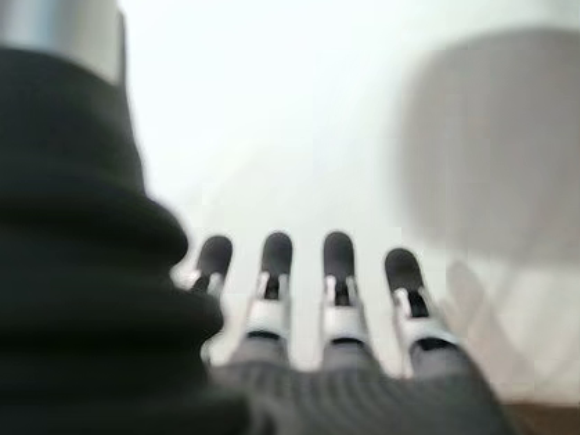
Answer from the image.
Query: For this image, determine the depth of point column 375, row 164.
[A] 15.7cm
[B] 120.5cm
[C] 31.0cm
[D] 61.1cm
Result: [C] 31.0cm
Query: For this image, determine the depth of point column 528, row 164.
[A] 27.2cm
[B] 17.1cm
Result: [A] 27.2cm
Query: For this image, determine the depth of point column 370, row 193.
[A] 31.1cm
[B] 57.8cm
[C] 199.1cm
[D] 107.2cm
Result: [A] 31.1cm
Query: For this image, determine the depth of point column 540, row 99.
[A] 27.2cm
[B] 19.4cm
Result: [A] 27.2cm
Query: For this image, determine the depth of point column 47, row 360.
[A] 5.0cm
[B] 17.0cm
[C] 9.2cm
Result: [A] 5.0cm
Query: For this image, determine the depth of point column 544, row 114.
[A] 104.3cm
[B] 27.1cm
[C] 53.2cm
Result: [B] 27.1cm
